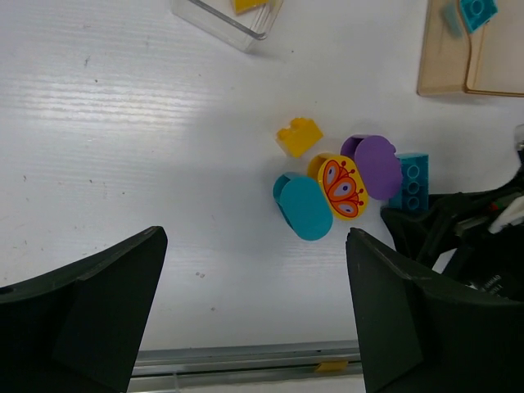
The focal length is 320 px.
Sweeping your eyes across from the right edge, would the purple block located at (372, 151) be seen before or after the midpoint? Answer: before
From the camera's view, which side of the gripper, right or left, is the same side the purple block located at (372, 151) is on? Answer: right
